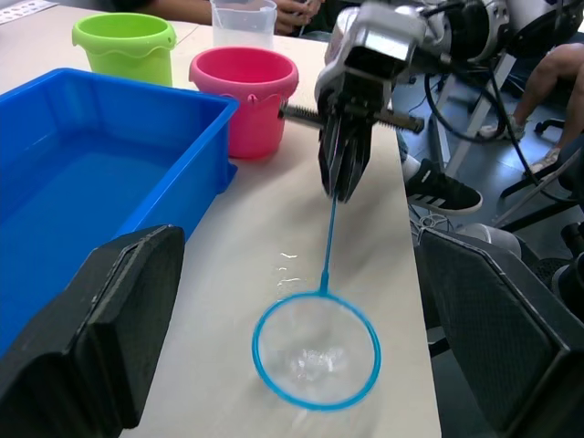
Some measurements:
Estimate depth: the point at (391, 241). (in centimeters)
Its depth is about 33.1 centimetres.

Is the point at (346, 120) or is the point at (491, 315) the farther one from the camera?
I think the point at (346, 120).

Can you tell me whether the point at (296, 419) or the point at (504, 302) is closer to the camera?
I'd say the point at (504, 302).

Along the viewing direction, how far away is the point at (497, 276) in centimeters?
The camera is 6.6 centimetres from the point at (497, 276).

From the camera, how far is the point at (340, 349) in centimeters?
Estimated at 24.7 centimetres.

